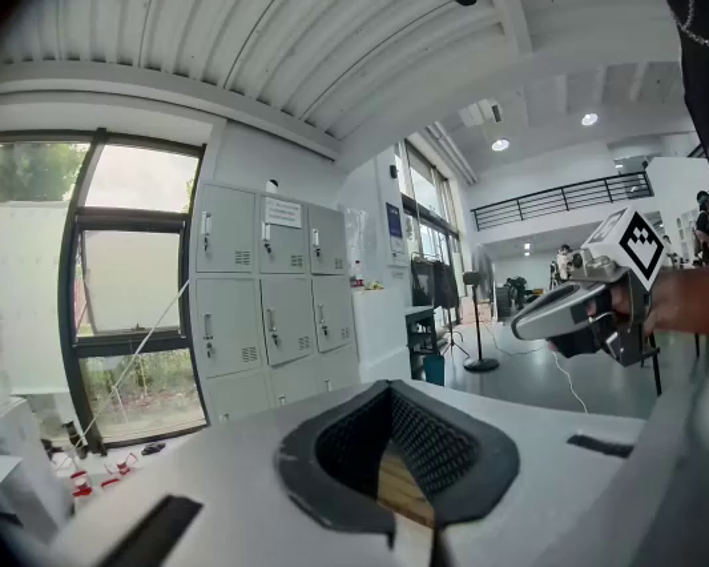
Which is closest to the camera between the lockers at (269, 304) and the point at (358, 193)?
The lockers at (269, 304).
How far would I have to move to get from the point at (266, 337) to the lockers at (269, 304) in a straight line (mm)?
164 millimetres.
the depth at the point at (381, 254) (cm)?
232.2 centimetres.
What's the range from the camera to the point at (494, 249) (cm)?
566.4 centimetres.
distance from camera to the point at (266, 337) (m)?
0.956 metres.
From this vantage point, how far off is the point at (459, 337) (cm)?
312.9 centimetres.
